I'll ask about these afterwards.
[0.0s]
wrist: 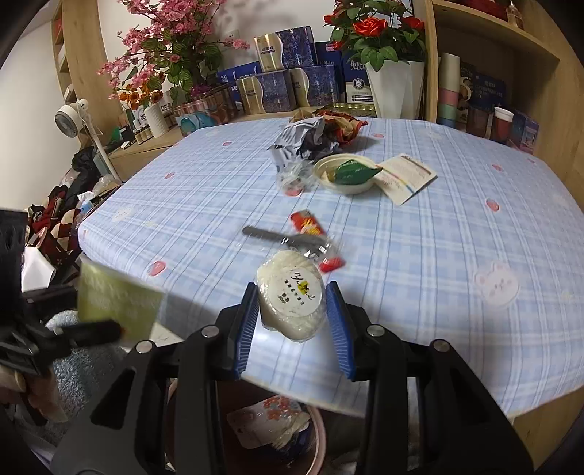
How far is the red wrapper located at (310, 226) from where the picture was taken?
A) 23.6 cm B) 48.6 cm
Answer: A)
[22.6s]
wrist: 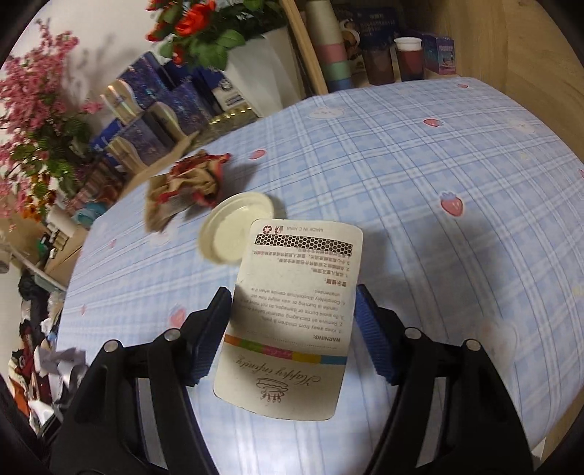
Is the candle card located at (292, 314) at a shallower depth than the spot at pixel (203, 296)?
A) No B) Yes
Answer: B)
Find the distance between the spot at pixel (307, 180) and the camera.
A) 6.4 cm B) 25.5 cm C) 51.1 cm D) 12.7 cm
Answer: B)
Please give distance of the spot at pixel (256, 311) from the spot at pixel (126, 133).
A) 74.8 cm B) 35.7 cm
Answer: A)
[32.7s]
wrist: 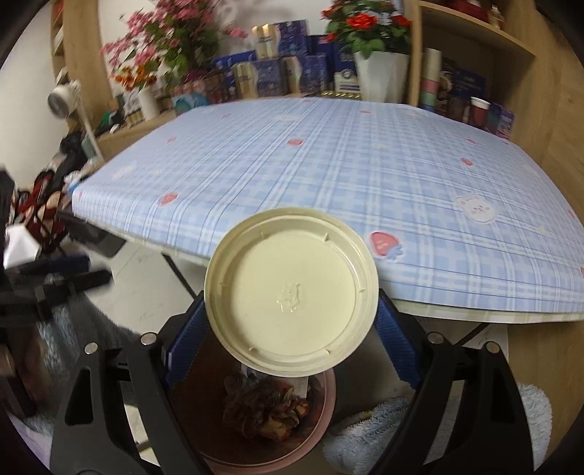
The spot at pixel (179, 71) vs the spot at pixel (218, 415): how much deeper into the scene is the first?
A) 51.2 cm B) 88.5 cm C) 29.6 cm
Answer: A)
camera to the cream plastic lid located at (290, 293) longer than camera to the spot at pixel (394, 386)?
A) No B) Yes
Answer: A)
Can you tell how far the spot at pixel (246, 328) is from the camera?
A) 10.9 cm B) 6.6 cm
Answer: A)
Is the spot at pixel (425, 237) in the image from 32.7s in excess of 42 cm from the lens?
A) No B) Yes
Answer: A)
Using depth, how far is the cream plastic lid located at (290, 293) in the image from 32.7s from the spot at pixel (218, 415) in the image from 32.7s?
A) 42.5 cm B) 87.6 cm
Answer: A)
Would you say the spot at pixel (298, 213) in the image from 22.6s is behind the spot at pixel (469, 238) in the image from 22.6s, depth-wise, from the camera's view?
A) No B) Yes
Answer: B)
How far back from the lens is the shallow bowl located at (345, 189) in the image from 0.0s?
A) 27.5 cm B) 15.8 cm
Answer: A)
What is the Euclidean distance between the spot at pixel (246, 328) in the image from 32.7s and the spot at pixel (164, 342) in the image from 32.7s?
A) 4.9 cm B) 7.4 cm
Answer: A)
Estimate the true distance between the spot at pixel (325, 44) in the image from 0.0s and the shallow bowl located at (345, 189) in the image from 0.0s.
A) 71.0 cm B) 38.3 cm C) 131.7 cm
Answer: A)
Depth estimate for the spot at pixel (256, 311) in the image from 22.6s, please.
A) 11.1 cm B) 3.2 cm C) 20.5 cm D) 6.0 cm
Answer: A)
